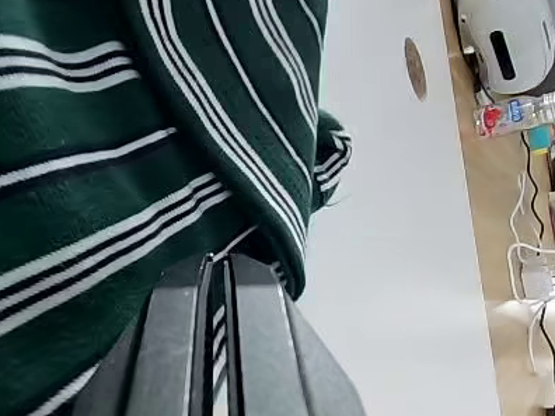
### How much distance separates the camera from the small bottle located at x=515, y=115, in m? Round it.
Looks like 0.52 metres.

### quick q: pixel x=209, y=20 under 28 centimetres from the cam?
Yes.

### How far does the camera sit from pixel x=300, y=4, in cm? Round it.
It's about 16 centimetres away.

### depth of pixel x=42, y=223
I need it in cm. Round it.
Its depth is about 8 centimetres.

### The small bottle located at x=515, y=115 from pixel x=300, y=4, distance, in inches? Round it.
Just about 17 inches.

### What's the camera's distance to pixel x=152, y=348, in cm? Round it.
Around 6 centimetres.

